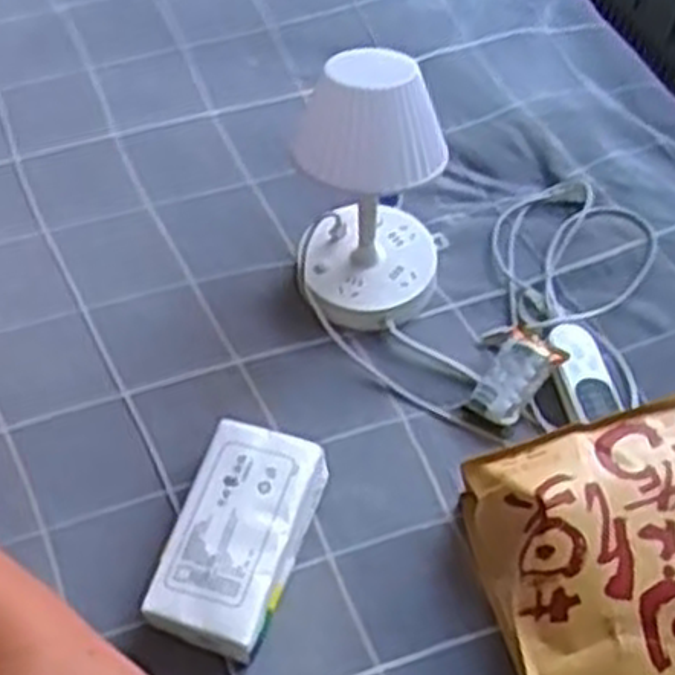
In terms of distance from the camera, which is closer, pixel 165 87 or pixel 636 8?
pixel 165 87

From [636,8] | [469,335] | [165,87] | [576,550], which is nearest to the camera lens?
[576,550]

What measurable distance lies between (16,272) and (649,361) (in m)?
0.605

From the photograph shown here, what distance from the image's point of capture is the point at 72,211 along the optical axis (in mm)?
1102

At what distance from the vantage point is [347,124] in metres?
0.943

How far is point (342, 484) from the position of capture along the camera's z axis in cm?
95.7

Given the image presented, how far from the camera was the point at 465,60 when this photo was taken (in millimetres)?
1239

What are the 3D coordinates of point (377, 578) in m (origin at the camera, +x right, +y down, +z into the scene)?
(0.033, 0.196, 0.908)

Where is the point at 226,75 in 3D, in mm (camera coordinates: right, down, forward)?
(-124, -294, 1233)

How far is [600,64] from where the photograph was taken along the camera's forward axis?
4.155ft

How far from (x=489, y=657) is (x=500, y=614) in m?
0.034

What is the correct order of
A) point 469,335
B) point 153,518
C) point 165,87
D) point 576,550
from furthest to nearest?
point 165,87 → point 469,335 → point 153,518 → point 576,550

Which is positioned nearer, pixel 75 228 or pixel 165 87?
pixel 75 228

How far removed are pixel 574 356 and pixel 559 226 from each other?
0.517 feet

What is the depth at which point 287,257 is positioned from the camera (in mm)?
1093

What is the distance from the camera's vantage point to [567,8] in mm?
1334

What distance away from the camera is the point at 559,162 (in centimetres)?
115.3

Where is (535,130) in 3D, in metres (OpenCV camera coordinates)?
(0.210, -0.220, 1.176)

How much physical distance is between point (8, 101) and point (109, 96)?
0.356 feet

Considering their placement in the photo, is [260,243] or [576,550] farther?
[260,243]

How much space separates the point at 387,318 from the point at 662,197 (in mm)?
315

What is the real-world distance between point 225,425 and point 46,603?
0.576 meters

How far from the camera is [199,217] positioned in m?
1.116
